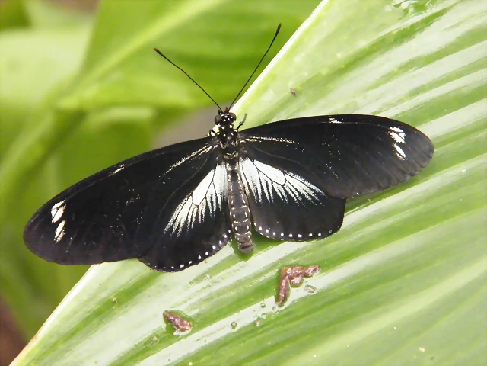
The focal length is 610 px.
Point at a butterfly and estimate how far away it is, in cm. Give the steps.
Location: (227, 189)
Endpoints: (23, 238), (431, 143)
Apparent size = sqrt((431 - 23)^2 + (238 - 143)^2) = 419 px
Real size ≈ 7.7 cm
Distance = focal length * real size / apparent size = 610 * 7.7 / 419 = 11.2 cm
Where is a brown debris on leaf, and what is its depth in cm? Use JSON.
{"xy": [293, 280], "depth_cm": 10.5}
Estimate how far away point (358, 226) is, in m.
0.108
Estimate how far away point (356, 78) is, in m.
0.113
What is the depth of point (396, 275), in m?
0.104
